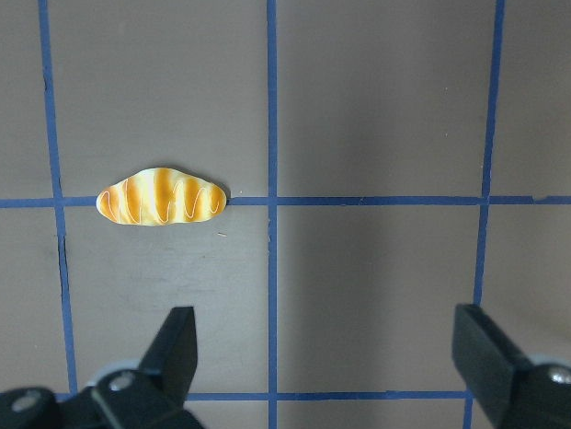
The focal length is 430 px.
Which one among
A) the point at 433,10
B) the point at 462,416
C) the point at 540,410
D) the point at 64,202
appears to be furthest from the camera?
the point at 462,416

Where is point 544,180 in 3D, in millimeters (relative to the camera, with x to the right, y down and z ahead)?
(284, -37, 465)

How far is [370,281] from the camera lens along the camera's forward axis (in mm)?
486

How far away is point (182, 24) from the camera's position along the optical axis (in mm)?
439

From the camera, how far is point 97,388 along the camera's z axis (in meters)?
0.097

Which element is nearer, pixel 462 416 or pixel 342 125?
pixel 342 125

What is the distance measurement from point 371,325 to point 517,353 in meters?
0.397

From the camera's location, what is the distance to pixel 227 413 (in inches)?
20.35

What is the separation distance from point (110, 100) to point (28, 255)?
7.71 inches

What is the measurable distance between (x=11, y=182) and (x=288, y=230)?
0.994 feet

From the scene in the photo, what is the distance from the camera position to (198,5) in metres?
0.435

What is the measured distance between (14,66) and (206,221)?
253 millimetres

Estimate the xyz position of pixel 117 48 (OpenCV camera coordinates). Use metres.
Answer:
(-0.173, -0.171, 0.443)

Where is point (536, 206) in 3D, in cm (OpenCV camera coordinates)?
(27.8, -0.9, 47.0)

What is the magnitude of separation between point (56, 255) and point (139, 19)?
0.269 meters

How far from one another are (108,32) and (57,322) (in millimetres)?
324

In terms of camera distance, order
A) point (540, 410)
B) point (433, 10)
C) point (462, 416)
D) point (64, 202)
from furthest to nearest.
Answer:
point (462, 416) > point (64, 202) > point (433, 10) > point (540, 410)

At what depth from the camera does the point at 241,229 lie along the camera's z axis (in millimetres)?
476

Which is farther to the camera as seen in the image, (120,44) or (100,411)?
(120,44)

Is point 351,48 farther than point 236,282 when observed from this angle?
No

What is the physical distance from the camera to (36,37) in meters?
0.441

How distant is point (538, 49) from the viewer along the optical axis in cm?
44.1

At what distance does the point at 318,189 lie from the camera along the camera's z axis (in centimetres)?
46.8
